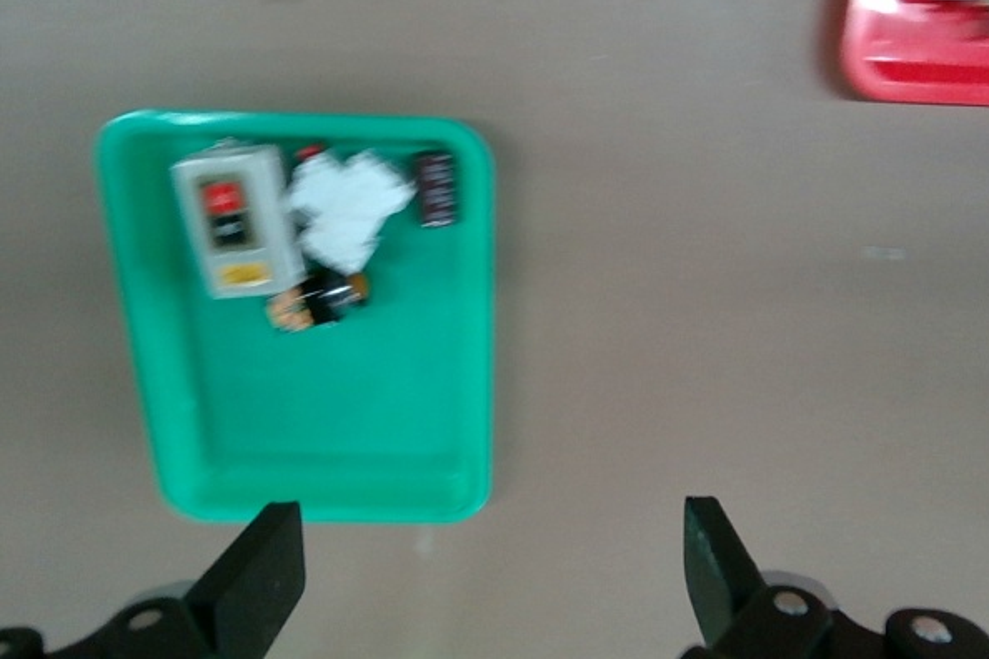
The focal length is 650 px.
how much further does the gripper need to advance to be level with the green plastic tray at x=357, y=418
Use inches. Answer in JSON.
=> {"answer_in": 14.3}
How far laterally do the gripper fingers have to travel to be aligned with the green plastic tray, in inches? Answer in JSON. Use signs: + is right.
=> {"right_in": -5.5}
